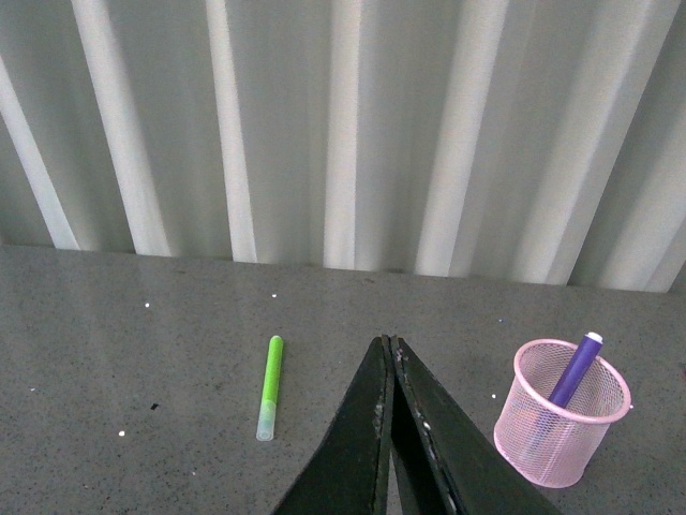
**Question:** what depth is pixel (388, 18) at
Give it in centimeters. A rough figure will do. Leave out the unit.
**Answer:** 48

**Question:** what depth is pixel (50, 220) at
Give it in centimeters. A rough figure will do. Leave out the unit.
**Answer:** 65

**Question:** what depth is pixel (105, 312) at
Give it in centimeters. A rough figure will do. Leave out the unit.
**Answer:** 55

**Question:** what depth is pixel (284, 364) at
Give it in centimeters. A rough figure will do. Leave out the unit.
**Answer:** 48

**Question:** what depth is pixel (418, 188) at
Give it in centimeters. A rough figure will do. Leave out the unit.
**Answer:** 62

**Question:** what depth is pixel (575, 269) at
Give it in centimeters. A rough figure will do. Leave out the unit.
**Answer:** 68

